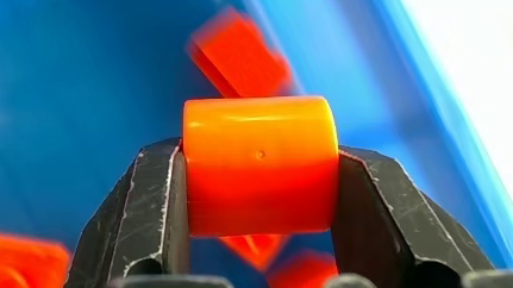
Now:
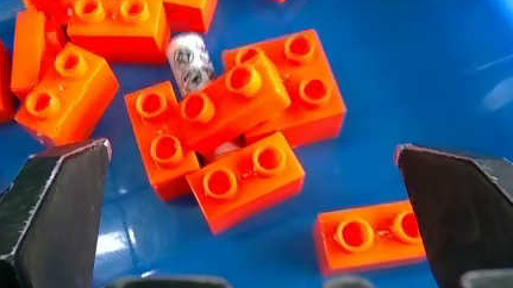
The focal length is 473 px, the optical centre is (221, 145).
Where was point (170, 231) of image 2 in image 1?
out of view
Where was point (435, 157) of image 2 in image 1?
on the gripper
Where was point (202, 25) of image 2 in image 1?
out of view
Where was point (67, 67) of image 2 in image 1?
out of view
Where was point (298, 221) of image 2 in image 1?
out of view
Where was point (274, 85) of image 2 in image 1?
out of view
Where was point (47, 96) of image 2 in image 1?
out of view
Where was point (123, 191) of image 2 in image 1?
out of view
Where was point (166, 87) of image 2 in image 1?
out of view
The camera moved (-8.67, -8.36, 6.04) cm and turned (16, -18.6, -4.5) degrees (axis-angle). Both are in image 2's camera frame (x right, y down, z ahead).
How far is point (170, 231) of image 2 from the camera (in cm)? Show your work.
Match in image 1: out of view, so can't triangulate
Depth by eye ~ 14.5 cm
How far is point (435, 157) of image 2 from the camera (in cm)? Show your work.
Match in image 1: it moves with the camera, so can't triangulate
Depth by eye ~ 8.7 cm
